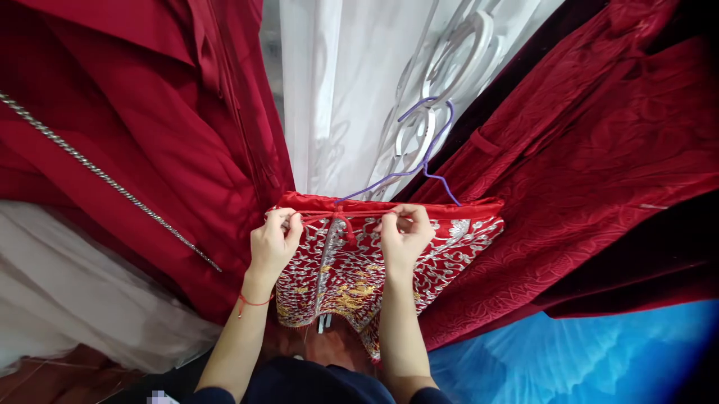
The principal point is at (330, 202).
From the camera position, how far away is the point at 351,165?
655 millimetres

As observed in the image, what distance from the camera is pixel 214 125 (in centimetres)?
29.3

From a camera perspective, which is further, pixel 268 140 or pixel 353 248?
pixel 268 140

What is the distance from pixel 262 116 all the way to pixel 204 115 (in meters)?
0.097

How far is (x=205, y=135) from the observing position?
24.1cm

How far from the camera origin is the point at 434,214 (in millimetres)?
276

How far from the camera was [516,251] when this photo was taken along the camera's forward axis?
0.300 metres

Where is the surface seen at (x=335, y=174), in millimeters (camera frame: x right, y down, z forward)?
(21, -143, 687)

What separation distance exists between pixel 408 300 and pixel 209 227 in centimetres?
40.2

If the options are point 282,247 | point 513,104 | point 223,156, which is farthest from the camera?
point 513,104

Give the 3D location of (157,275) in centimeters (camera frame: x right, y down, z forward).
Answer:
(-41.3, 23.1, 42.3)

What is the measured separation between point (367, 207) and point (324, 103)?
393mm

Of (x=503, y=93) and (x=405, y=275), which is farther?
(x=503, y=93)

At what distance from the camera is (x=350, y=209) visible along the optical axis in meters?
0.250

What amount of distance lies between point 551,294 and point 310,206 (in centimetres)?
45.6

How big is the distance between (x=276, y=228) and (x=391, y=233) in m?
0.146

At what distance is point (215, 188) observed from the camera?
31.3 cm

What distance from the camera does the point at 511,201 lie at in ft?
1.003

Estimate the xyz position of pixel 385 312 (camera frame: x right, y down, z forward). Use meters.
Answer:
(0.082, 0.218, 0.265)

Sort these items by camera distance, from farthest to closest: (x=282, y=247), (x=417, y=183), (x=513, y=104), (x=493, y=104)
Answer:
(x=417, y=183), (x=493, y=104), (x=513, y=104), (x=282, y=247)

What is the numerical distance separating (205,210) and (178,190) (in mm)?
69

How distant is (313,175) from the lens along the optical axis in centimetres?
60.1
